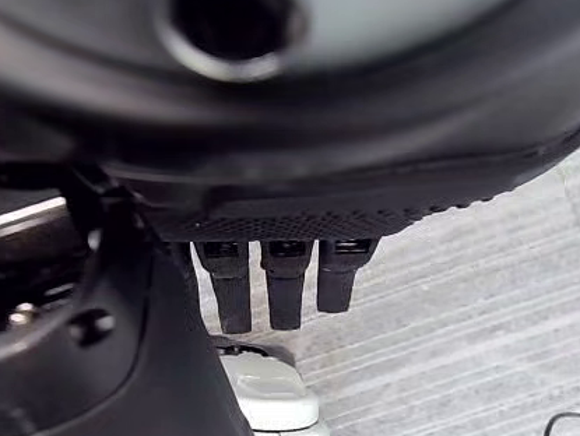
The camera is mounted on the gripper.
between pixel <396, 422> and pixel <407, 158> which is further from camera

Pixel <396, 422>

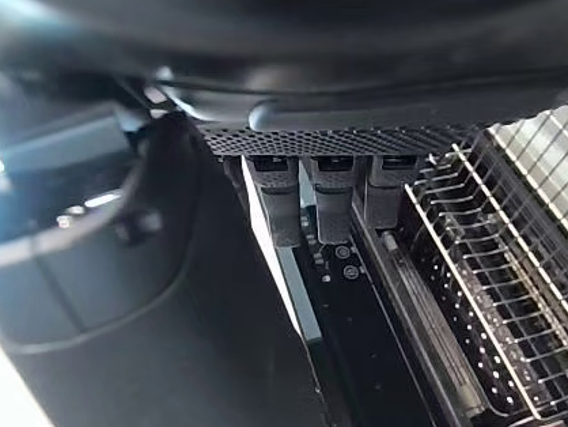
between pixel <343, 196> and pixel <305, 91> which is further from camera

Pixel <343, 196>

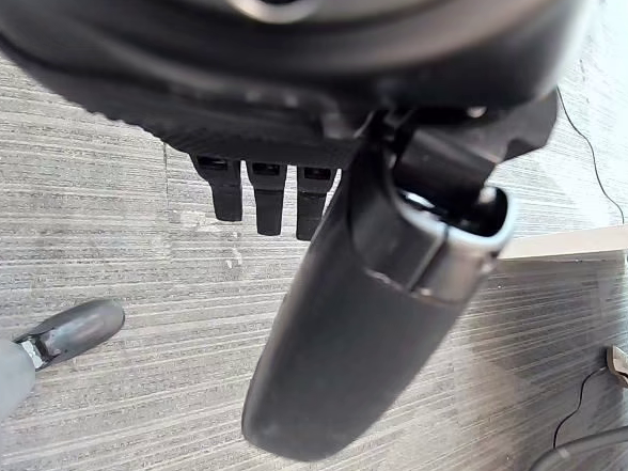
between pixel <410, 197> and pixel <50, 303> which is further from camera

Pixel <50, 303>

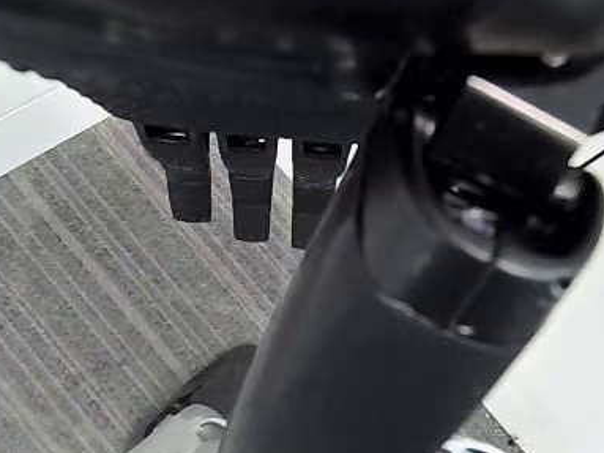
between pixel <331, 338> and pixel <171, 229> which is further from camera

Pixel <171, 229>

